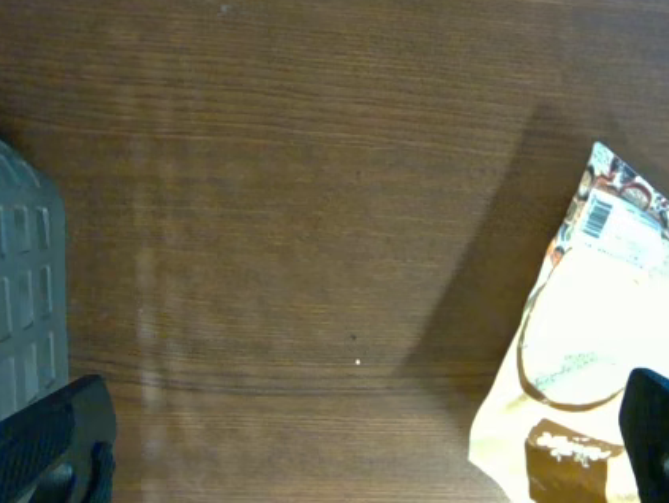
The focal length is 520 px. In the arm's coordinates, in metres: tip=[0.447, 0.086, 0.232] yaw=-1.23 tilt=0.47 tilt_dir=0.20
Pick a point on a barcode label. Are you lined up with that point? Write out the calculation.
Barcode label: pixel (595, 218)
Spot straight below the gripper: (343, 271)
Gap right in the image ≈ 0.156 m
Gap up in the image ≈ 0.036 m
Image right, in the arm's axes = (cos(yaw), sin(yaw)) = (cos(-1.23), sin(-1.23)) = (0.334, -0.942)
Image up, in the arm's axes = (-sin(yaw), cos(yaw)) = (0.942, 0.334)
Move = gap right × image right + gap up × image up = 0.156 × (0.334, -0.942) + 0.036 × (0.942, 0.334) = (0.086, -0.135) m
New position = tip + move = (0.447, 0.086) + (0.086, -0.135) = (0.533, -0.049) m
Distance to move = √(0.086² + (-0.135)²) = 0.160 m
Lined up (within 0.02 m)? 0.160 ≥ 0.02, so no
